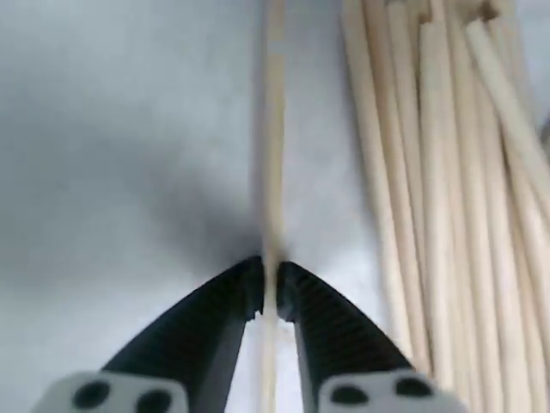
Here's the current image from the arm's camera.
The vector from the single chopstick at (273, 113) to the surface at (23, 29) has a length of 8 centimetres.
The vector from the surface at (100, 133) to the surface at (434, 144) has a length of 11 centimetres.
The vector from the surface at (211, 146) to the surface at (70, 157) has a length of 4 centimetres.
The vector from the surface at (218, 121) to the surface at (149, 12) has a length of 4 centimetres.
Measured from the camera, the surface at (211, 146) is 13 centimetres away.
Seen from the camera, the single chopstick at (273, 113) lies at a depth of 12 centimetres.
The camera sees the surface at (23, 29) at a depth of 11 centimetres.
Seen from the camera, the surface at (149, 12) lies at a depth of 11 centimetres.
